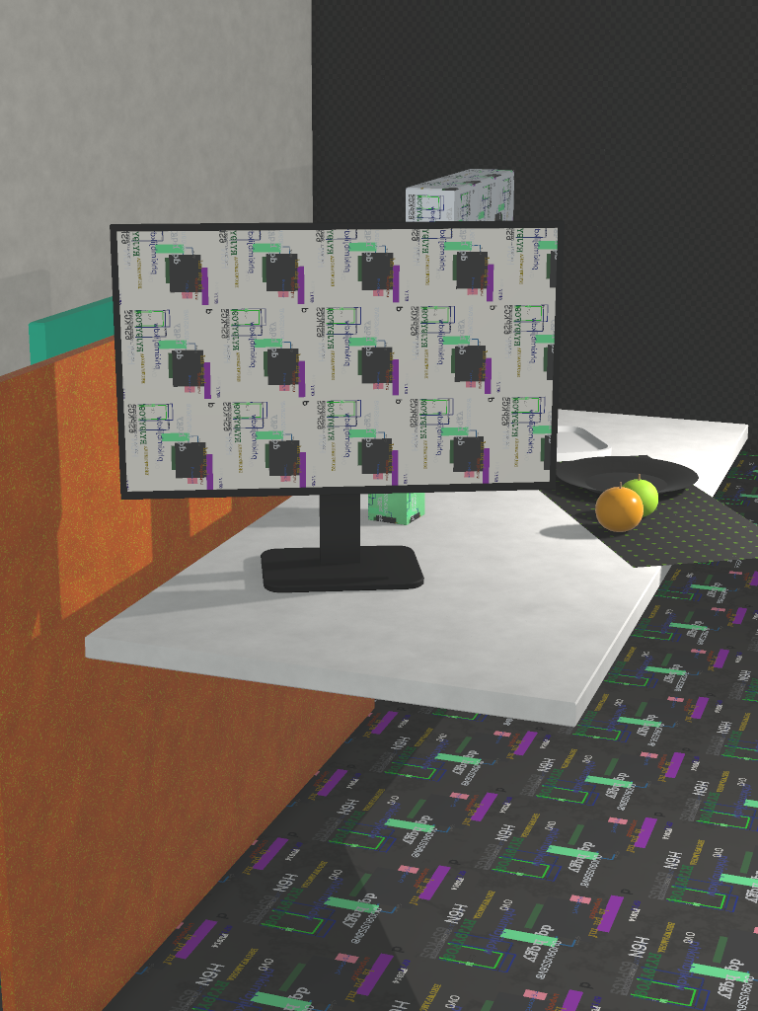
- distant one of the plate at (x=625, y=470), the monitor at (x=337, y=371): The plate.
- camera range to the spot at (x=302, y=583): 2.29 meters.
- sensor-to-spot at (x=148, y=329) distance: 2.24 meters.
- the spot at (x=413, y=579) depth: 2.31 meters.
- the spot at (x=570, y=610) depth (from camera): 2.22 meters.
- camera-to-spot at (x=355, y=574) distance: 2.32 meters.
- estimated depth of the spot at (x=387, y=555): 2.40 meters.
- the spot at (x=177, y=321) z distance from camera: 2.24 meters.
